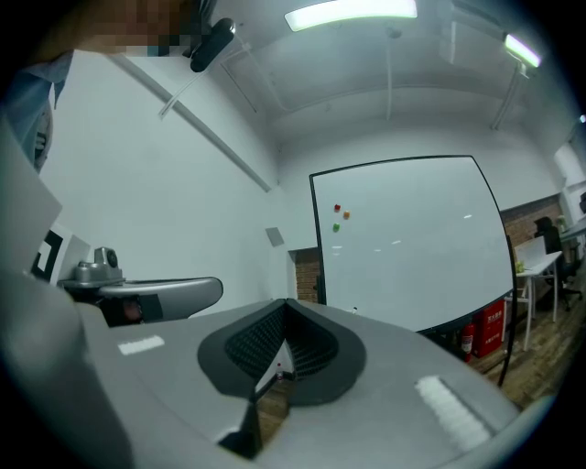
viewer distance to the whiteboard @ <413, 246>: 50.2 centimetres
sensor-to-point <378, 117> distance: 143.2 centimetres
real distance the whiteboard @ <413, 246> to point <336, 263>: 36.5 centimetres
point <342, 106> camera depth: 137.0 centimetres
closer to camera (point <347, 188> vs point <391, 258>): point <391, 258>
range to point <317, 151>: 165.6 centimetres
